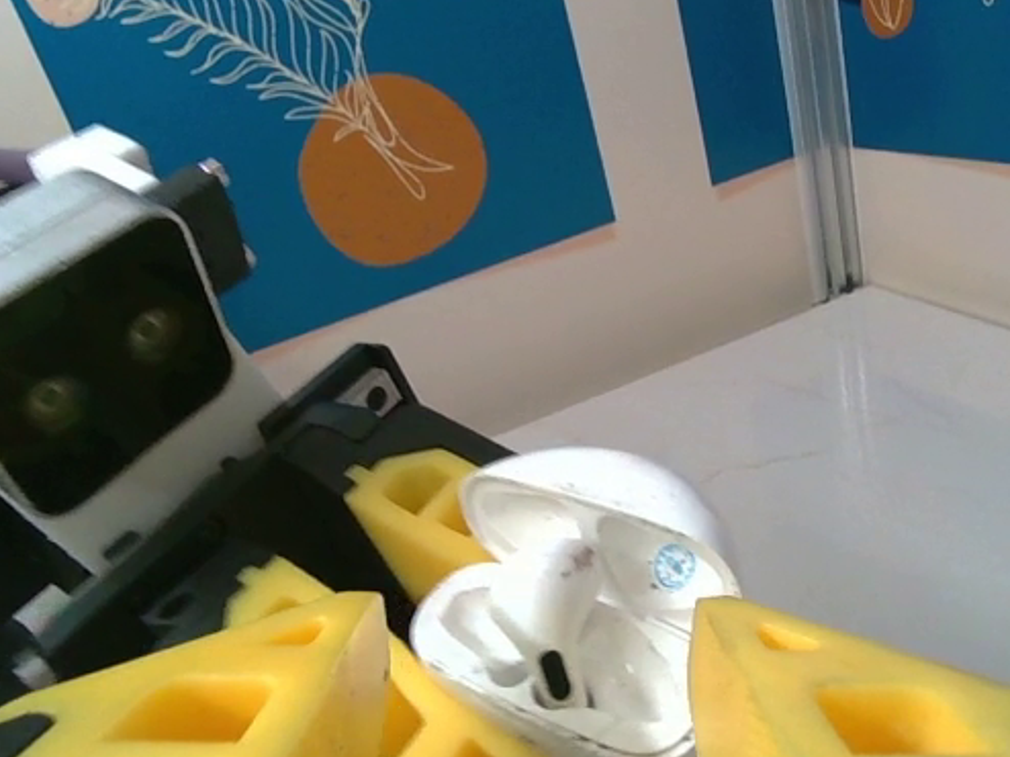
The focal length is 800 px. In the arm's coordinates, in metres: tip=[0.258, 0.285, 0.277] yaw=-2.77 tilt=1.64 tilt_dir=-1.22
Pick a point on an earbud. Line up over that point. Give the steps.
Earbud: pixel (546, 586)
Going straight down, the gripper lands at: (572, 740)
Gap right in the picture ≈ 0.001 m
Gap up in the picture ≈ 0.013 m
Picture right, in the arm's axes = (cos(yaw), sin(yaw)) = (cos(-2.77), sin(-2.77)) = (-0.932, -0.363)
Picture up, in the arm's axes = (-sin(yaw), cos(yaw)) = (0.363, -0.932)
Move = gap right × picture right + gap up × picture up = 0.001 × (-0.932, -0.363) + 0.013 × (0.363, -0.932) = (0.004, -0.012) m
New position = tip + move = (0.258, 0.285) + (0.004, -0.012) = (0.262, 0.273) m
Distance to move = √(0.004² + (-0.012)²) = 0.013 m
Lined up to begin with (within 0.02 m)? 0.013 < 0.02, so yes
